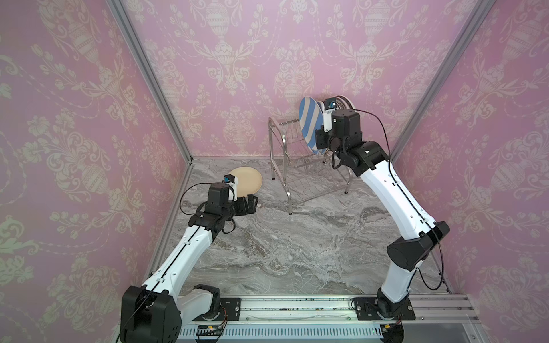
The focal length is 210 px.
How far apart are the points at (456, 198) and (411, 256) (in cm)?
54.7
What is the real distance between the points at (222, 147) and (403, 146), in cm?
101.8
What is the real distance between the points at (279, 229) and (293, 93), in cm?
61.9
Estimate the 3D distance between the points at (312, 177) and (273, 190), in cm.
23.4
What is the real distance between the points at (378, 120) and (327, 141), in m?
0.148
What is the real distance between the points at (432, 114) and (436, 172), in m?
0.263
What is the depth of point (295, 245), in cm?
90.9
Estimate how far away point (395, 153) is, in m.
1.222
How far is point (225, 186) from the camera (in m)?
0.647
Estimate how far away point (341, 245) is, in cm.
90.9
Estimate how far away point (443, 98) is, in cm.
89.6
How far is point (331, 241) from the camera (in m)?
0.921
